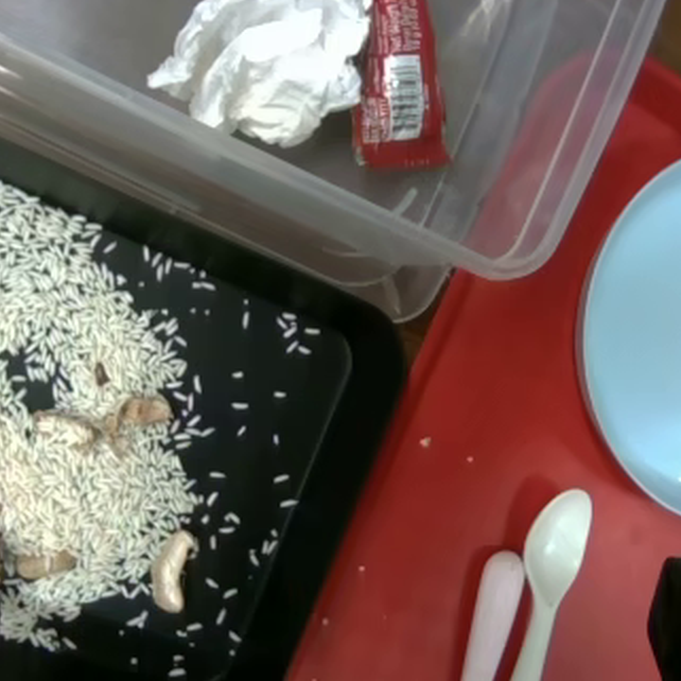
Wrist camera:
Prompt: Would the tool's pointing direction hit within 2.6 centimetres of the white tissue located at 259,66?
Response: no

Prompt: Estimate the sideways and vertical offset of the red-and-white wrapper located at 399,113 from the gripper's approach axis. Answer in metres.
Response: 0.031 metres to the right / 0.036 metres up

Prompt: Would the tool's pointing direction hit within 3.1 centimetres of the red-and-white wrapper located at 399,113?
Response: no

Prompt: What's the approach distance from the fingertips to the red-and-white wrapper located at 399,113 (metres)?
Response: 0.224 metres

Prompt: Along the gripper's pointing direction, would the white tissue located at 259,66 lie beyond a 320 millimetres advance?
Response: no

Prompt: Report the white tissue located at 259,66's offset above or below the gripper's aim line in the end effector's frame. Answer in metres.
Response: 0.055 metres up

